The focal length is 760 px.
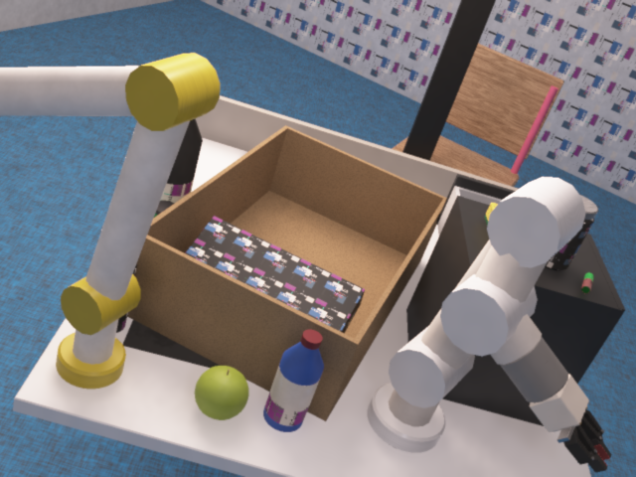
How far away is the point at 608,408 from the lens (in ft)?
8.615

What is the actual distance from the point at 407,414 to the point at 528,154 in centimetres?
188.2

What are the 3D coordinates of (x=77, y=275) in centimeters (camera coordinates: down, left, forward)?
(11.9, 76.9, 240.9)

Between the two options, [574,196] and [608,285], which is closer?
[574,196]

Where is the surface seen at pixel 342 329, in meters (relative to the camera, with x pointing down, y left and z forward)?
(0.154, -0.041, 1.284)

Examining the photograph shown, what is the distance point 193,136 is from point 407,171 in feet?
2.335

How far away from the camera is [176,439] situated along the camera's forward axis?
110.8 centimetres

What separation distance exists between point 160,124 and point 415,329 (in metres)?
0.729

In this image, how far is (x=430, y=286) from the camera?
141.0 cm

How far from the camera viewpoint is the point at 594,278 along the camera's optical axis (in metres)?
1.288

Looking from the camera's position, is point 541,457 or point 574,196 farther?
point 541,457

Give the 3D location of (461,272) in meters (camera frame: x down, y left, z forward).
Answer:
(0.056, -0.235, 1.240)

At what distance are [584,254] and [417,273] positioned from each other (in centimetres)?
41.5

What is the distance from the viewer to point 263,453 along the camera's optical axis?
3.719ft

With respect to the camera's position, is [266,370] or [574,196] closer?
[574,196]

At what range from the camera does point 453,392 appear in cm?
134.1

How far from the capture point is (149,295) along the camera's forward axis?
1.255 m

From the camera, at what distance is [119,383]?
116.7 cm

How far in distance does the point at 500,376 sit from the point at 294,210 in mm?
645

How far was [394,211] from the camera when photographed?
5.538 feet

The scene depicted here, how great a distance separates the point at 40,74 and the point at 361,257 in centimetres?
89.4
